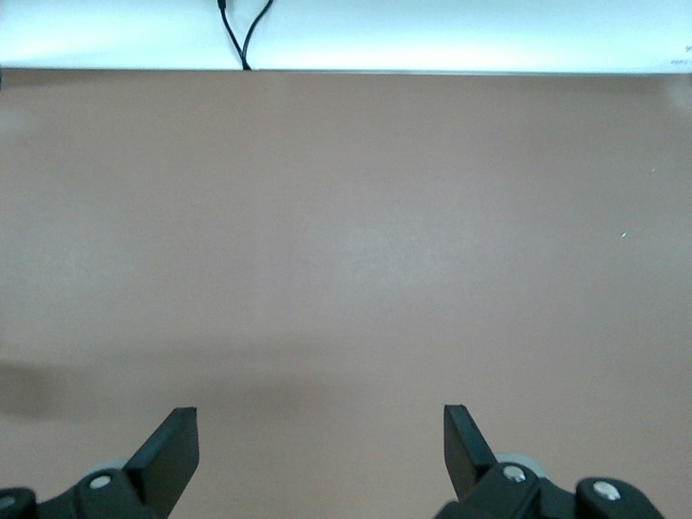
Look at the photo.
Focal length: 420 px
**Calculate the distance from the point at (502,108) to the point at (513,306). [inches]**
Around 12.5in

**Give me the range from the camera to the point at (537,29). [inches]**
Around 25.3in

**In three-dimensional space, how far apart are the point at (221,64) and the point at (600,468), in inches?**
Around 34.1in

**Checking: how far is the point at (537,29) from the point at (2,372), in inches?**
Around 38.3in

**Need depth of the point at (513,306) from the camera. [inches]**
Around 25.7in

**From the camera, how far is the point at (502,108), in inches?**
Around 26.4in

